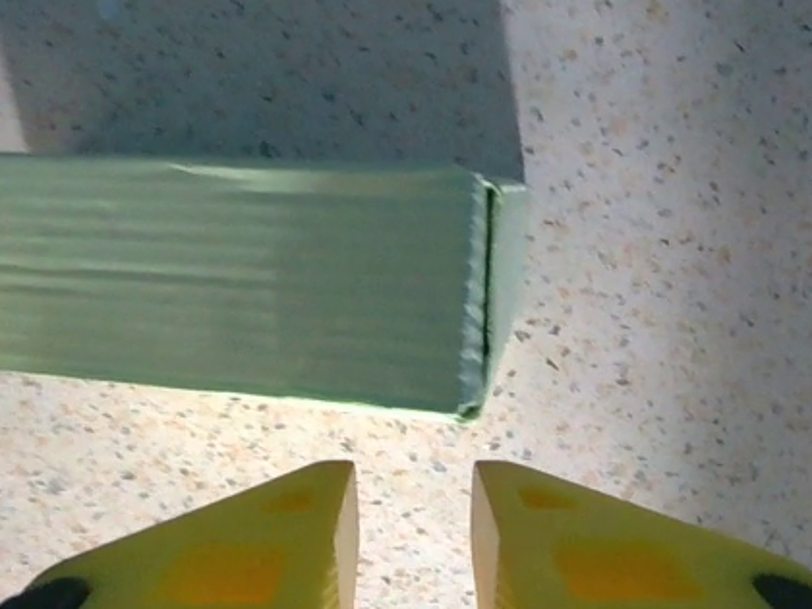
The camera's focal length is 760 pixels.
* **the box at (x=128, y=281) left-right relation to gripper:** left
* **fingertips to the box at (x=128, y=281) along approach axis:** 2 in
